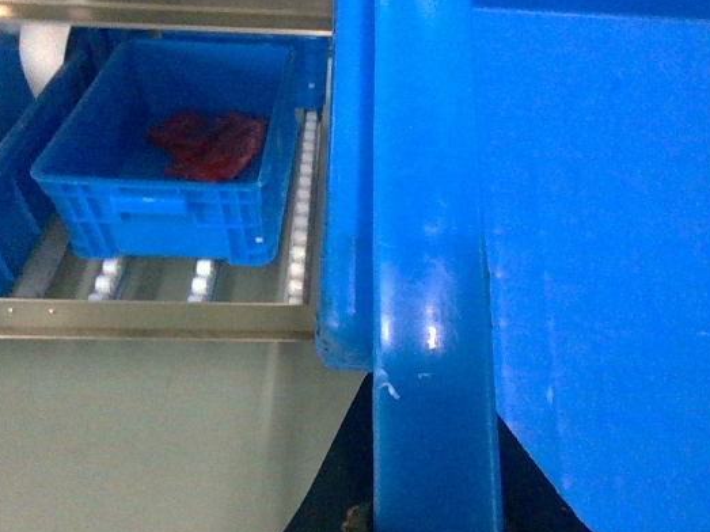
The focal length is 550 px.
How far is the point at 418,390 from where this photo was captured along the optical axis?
68 millimetres

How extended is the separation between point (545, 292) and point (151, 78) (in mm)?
1052

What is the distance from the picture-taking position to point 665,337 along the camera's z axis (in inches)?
9.25

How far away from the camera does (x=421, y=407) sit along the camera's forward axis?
0.067 metres

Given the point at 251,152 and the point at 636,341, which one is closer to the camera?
the point at 636,341

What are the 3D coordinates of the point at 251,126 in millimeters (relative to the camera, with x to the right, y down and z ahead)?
(-205, -278, 1096)

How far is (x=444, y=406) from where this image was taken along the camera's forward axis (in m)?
0.067

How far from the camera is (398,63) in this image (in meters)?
0.082

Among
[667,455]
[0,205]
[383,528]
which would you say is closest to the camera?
[383,528]

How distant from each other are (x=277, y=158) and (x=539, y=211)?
0.690 metres

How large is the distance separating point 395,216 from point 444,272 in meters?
0.010

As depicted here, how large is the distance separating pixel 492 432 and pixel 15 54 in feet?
4.110

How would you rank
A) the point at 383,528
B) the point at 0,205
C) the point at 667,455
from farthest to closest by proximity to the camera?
1. the point at 0,205
2. the point at 667,455
3. the point at 383,528

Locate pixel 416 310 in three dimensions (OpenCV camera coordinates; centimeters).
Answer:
(0.8, 0.6, 7.1)

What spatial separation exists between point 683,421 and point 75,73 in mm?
1102

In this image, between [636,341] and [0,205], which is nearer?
[636,341]

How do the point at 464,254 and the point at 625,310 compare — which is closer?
the point at 464,254

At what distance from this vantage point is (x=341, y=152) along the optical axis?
0.302ft

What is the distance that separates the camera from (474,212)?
0.243 feet

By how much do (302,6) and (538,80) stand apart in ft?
0.824

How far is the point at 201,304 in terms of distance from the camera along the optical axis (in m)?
0.863

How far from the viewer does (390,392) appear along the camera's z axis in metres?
0.068

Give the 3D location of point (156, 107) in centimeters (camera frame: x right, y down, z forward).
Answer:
(-40.7, -32.6, 113.4)
